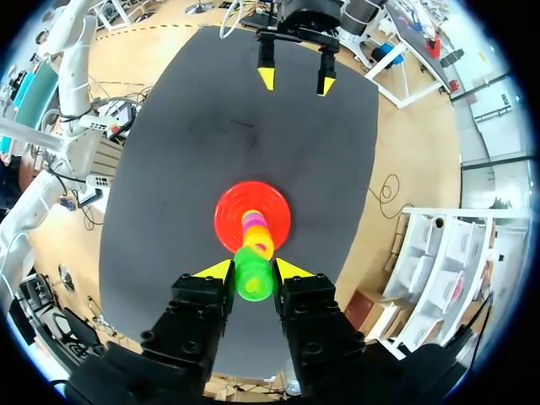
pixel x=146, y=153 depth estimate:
38.7 centimetres
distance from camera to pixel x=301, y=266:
41.0 centimetres
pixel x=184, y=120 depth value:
39.3 centimetres
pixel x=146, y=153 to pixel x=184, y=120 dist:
13.3 centimetres
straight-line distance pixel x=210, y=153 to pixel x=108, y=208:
35.3 centimetres
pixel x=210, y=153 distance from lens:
39.8 centimetres
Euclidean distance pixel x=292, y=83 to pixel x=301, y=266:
48.1 centimetres
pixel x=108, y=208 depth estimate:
38.1 centimetres
